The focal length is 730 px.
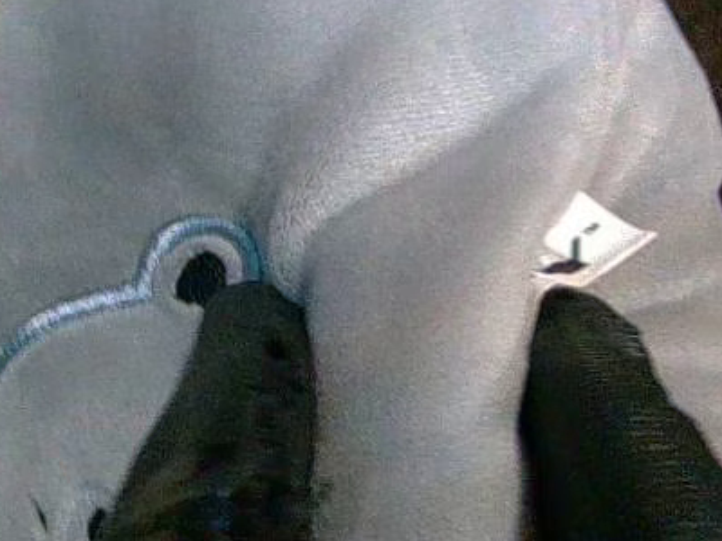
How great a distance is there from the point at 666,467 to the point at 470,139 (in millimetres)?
41

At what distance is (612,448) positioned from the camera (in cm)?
6.6

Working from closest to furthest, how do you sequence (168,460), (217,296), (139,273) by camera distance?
1. (168,460)
2. (217,296)
3. (139,273)

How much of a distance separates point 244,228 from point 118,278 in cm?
2.6

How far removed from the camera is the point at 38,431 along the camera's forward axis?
121 mm

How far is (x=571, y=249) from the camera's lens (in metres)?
0.101

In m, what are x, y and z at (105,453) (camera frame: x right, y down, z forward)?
(-0.040, 0.028, 0.114)

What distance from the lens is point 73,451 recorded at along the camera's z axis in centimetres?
11.7

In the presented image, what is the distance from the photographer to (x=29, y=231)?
124 mm

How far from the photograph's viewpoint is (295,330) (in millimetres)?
85

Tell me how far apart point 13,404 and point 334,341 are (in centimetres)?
7.1

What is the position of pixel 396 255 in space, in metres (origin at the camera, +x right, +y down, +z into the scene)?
(0.004, -0.002, 0.082)

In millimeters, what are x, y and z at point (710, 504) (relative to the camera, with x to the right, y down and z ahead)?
(29, 19, 61)

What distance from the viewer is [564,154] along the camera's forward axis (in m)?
0.087

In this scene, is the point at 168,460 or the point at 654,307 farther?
the point at 654,307

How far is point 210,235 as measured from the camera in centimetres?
10.6

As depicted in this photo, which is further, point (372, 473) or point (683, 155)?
point (683, 155)

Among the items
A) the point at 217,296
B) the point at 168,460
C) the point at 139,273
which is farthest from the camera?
the point at 139,273

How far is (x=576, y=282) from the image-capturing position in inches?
3.95

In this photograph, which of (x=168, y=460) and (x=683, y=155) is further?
(x=683, y=155)
